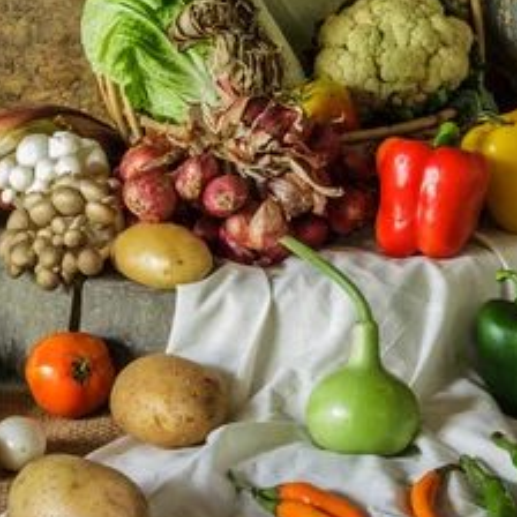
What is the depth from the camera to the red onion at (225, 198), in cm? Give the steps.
Opposite edges: (201, 196), (249, 196)
Actual size across the view ≈ 10.1 cm
Size in the image = 249 - 201 = 48 px
Focal length ≈ 1480 px
Depth = focal length × actual size / size in the image = 1480 × 10.1 / 48 = 311.4 cm
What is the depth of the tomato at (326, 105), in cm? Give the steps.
Opposite edges: (300, 98), (360, 120)
Actual size across the view ≈ 15.0 cm
Size in the image = √((360 - 300)² + (120 - 98)²) = 64 px
Depth = focal length × actual size / size in the image = 1480 × 15.0 / 64 = 346.9 cm
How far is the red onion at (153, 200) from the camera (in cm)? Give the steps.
Opposite edges: (122, 197), (178, 198)
Actual size across the view ≈ 12.0 cm
Size in the image = √((178 - 122)² + (198 - 197)²) = 56 px
Depth = focal length × actual size / size in the image = 1480 × 12.0 / 56 = 317.1 cm
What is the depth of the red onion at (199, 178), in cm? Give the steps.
Opposite edges: (210, 154), (179, 197)
Actual size across the view ≈ 11.1 cm
Size in the image = √((210 - 179)² + (197 - 154)²) = 53 px
Depth = focal length × actual size / size in the image = 1480 × 11.1 / 53 = 310.0 cm
